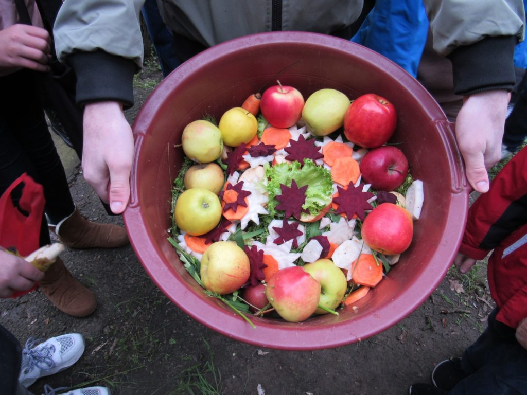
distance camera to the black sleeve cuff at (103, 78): 62.4 cm.
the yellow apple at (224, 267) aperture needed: 7.8 cm.
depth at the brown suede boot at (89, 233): 114.4 cm.
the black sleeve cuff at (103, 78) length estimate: 10.4 cm.
